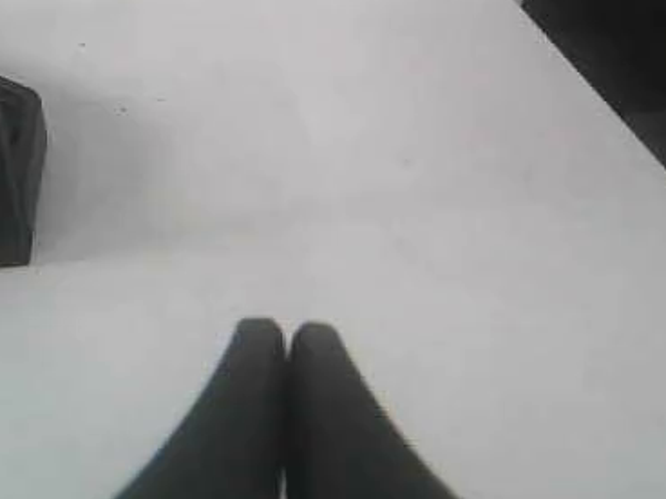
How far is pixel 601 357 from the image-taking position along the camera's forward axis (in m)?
0.350

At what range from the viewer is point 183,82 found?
49.9cm

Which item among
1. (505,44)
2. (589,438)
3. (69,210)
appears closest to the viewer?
(589,438)

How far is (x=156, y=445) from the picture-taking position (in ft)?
1.023

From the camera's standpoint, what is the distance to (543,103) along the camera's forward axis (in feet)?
1.593

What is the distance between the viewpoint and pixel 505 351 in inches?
13.82

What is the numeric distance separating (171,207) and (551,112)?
21.0 centimetres

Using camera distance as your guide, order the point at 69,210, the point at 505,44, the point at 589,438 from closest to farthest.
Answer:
the point at 589,438, the point at 69,210, the point at 505,44

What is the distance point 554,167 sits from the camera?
441 mm

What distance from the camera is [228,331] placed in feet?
1.164

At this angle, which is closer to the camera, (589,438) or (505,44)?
(589,438)

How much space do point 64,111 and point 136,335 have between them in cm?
17.8

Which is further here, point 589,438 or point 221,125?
point 221,125

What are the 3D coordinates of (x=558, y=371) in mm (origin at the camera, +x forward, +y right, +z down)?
(344, 83, 44)

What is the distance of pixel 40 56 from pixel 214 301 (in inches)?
9.46

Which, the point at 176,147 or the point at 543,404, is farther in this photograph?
the point at 176,147

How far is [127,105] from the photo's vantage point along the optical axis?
1.569 ft

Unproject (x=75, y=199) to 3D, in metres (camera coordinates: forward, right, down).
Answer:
(0.415, -0.121, -0.023)

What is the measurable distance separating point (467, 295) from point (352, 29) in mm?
239

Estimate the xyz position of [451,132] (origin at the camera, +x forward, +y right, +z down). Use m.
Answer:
(0.463, 0.062, -0.061)

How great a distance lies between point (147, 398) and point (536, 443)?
0.137 metres

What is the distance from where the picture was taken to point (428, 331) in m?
0.357

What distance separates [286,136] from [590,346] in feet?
0.610
